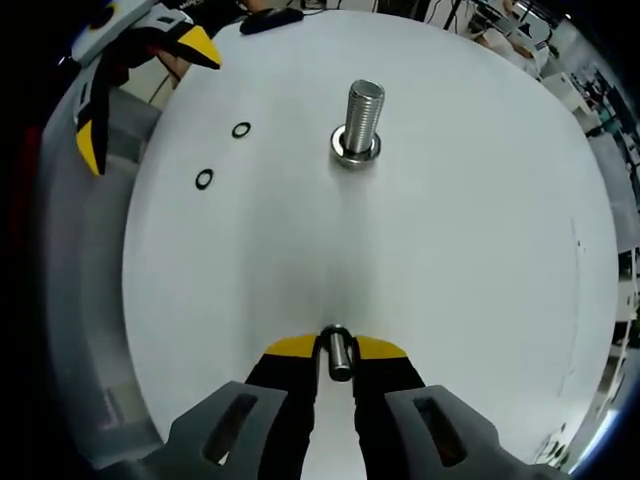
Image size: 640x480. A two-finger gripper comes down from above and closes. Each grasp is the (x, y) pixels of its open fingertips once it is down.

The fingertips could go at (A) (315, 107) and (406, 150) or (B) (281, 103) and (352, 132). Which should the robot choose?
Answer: A

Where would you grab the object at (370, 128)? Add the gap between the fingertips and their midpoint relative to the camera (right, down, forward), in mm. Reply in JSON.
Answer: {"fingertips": [[328, 119], [393, 132]], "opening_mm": 42, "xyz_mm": [22, -75, 116]}

